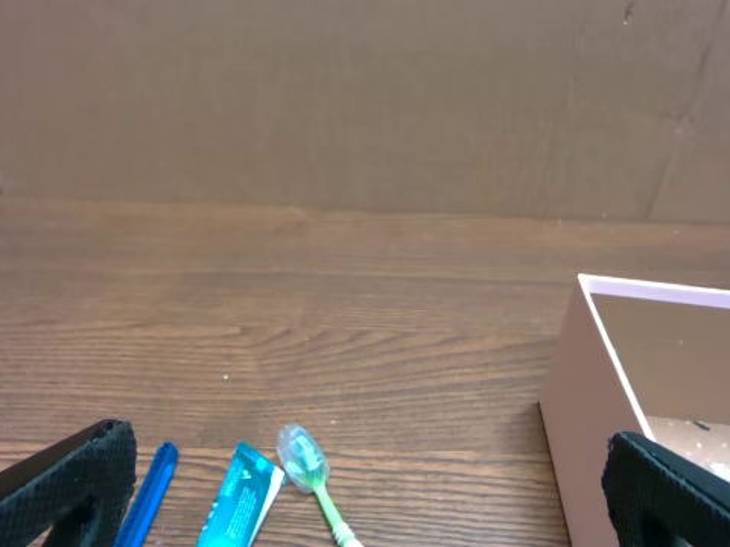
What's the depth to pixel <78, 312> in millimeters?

~405 millimeters.

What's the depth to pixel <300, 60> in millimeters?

~521 millimeters.

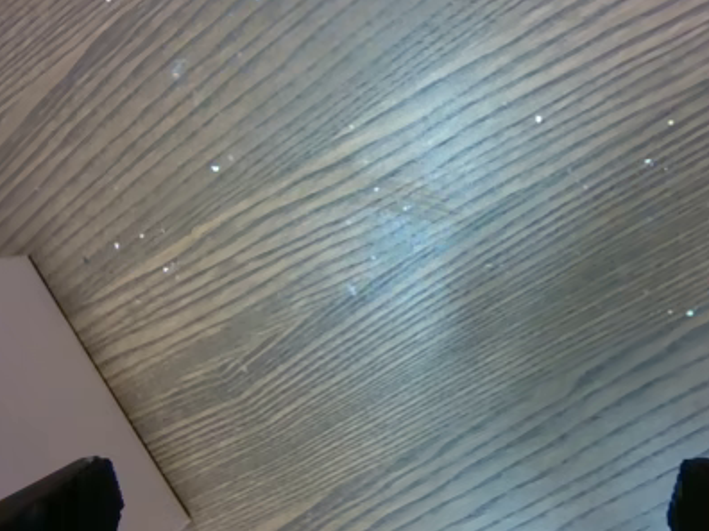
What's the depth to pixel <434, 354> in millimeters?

~298 millimeters.

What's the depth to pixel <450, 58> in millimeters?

~281 millimeters.

